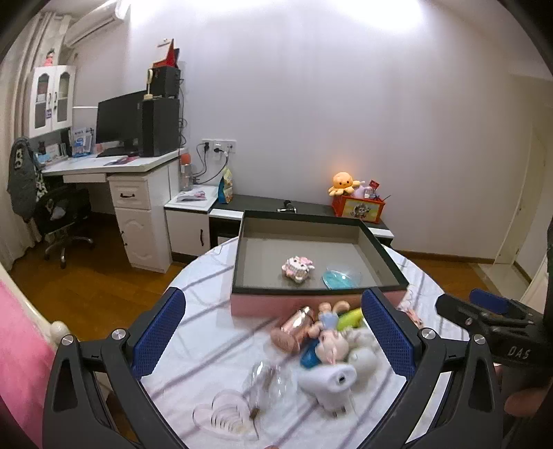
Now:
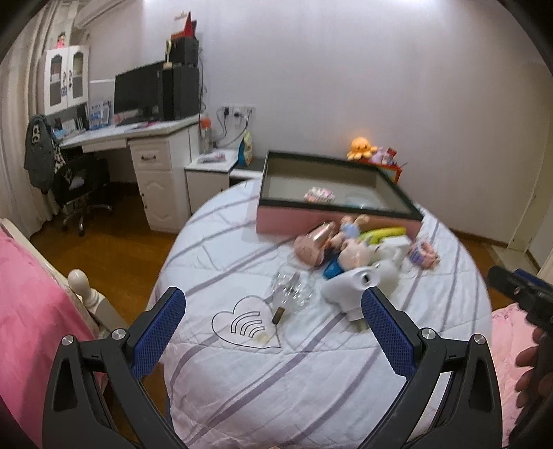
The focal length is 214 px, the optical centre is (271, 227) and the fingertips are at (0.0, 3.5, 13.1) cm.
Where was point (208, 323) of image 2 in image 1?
[189, 416]
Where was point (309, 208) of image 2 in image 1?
[285, 294]
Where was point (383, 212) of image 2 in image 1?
[365, 290]
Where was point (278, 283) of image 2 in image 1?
[254, 379]
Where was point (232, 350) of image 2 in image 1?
[214, 441]
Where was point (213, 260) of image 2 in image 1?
[189, 350]
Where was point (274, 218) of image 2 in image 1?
[249, 304]
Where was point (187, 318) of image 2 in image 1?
[169, 410]
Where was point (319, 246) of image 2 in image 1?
[296, 332]
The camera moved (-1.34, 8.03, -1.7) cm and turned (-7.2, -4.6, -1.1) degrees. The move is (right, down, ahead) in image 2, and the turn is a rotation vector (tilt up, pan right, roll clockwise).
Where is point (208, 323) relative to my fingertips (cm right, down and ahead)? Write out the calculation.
In image 1: (189, 416)
Lens distortion: too large to triangulate
Estimated depth: about 19.0 cm
Right of the camera: about -6.3 cm
Down from the camera: about 9.6 cm
From the fingertips = (right, down, depth) - fingertips = (-6.3, 9.6, 19.0) - (0.0, 3.5, 13.1) = (-6.3, 6.1, 5.9) cm
If I closed now, would that point be between the fingertips? no
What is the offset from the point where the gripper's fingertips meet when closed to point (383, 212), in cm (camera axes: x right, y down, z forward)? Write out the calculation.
In image 1: (365, 290)
Lens distortion: too large to triangulate
Estimated depth: about 29.1 cm
Right of the camera: about 16.8 cm
Down from the camera: about -2.1 cm
From the fingertips = (right, down, depth) - fingertips = (16.8, -2.1, 29.1) - (0.0, 3.5, 13.1) = (16.8, -5.6, 16.0) cm
If I closed now, would that point be between the fingertips? no
